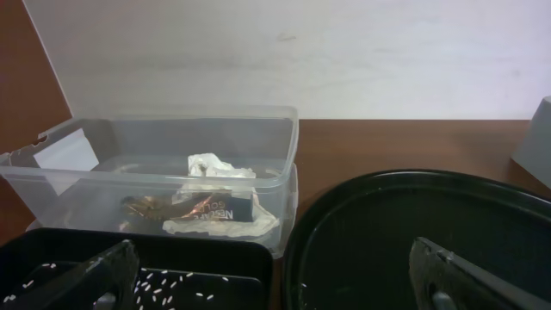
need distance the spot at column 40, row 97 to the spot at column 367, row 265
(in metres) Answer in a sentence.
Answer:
The spot at column 40, row 97 and the spot at column 367, row 265 sit about 0.68 m from each other.
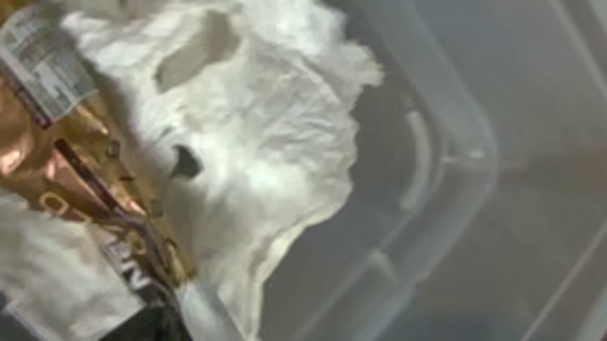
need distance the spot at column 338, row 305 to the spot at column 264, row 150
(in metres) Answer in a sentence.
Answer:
The spot at column 338, row 305 and the spot at column 264, row 150 sit about 0.08 m from each other.
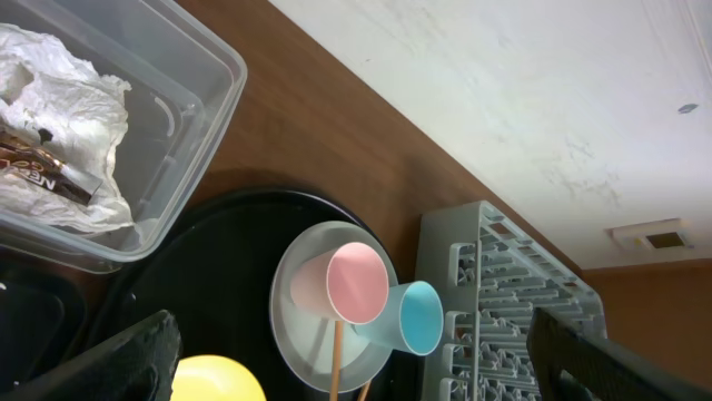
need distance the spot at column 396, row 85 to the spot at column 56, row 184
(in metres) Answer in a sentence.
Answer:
The spot at column 396, row 85 and the spot at column 56, row 184 sit about 0.45 m from each other.
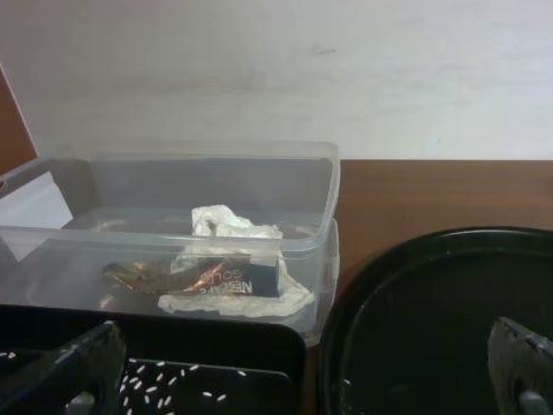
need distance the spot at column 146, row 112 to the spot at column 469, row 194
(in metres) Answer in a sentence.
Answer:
The spot at column 146, row 112 and the spot at column 469, row 194 sit about 0.51 m from each other.
